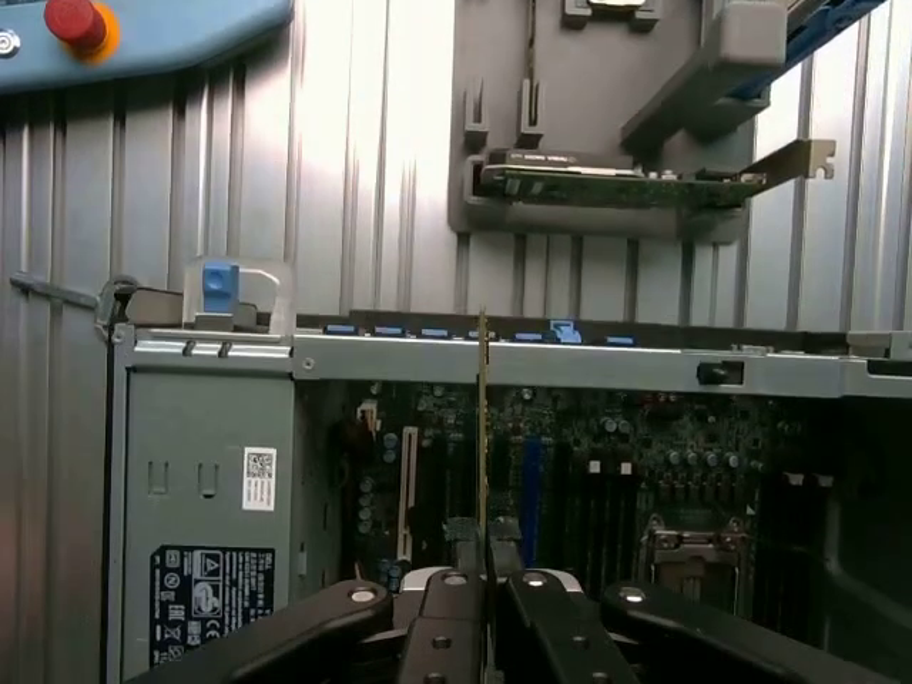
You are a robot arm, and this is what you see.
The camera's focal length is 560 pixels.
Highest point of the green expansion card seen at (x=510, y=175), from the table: 8.5 centimeters.
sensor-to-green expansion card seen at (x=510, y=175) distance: 31.8 centimeters.
